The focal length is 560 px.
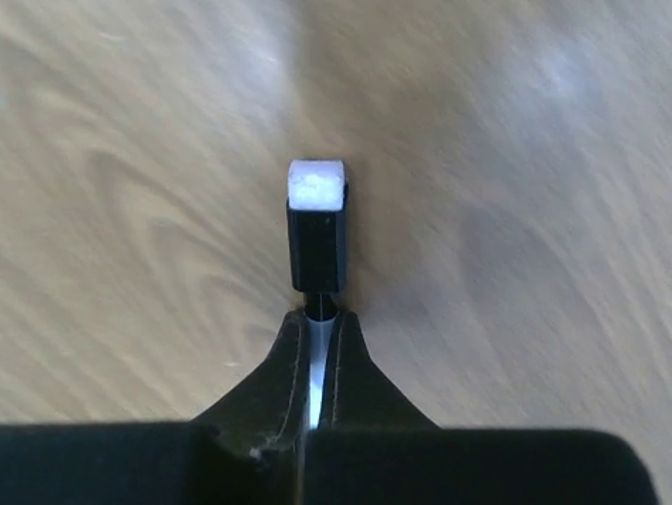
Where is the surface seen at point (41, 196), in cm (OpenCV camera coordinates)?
(-7.2, -1.4, 13.7)

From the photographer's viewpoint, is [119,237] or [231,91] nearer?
[231,91]

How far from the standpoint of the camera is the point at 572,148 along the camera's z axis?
11.7 centimetres

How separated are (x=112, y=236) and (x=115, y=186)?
15 millimetres

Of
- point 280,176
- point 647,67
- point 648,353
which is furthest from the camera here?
point 648,353

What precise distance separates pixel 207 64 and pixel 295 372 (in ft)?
0.211

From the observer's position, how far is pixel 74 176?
13.3cm

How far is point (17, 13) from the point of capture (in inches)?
4.40

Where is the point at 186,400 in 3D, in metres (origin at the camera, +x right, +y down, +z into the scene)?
(-0.047, 0.047, 0.177)

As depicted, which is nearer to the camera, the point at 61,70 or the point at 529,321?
the point at 61,70

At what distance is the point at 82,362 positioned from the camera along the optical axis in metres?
0.171

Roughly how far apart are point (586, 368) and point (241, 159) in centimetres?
10.9

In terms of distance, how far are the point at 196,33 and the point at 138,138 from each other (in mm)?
28

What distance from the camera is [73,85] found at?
120mm

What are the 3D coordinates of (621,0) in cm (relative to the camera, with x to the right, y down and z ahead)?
(5.3, -4.6, 10.0)

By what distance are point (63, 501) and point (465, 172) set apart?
0.348ft

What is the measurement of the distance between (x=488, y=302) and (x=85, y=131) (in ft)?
0.346

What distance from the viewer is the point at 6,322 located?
16.4cm

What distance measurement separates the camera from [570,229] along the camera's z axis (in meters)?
0.129

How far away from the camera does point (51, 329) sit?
164mm

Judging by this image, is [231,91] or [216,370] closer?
[231,91]

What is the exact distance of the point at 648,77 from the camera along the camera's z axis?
0.352 ft

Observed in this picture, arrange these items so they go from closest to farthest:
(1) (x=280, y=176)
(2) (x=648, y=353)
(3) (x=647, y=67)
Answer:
1. (3) (x=647, y=67)
2. (1) (x=280, y=176)
3. (2) (x=648, y=353)
